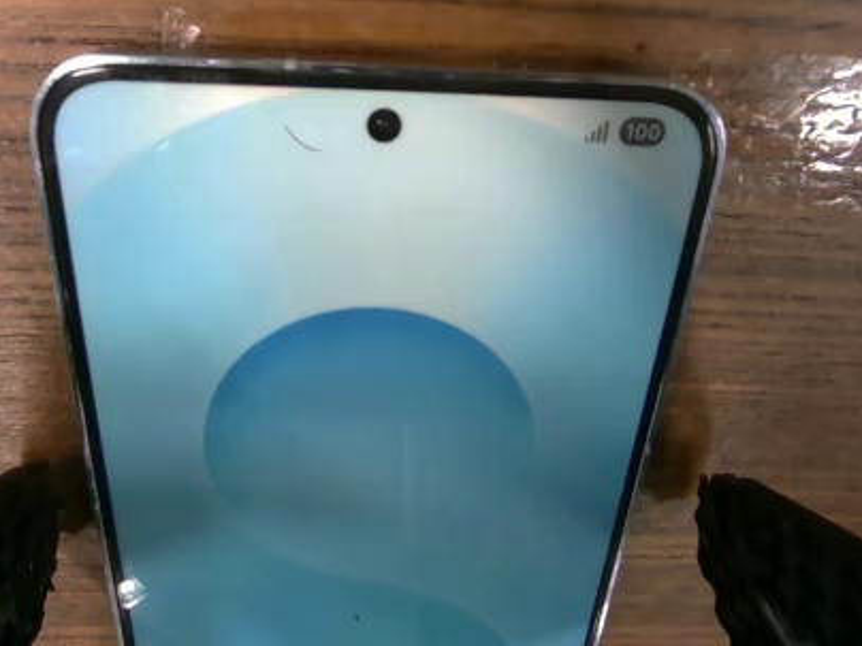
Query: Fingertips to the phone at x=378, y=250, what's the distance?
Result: 3.9 cm
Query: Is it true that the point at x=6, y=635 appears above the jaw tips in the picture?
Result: no
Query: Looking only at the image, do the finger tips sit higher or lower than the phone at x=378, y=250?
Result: lower
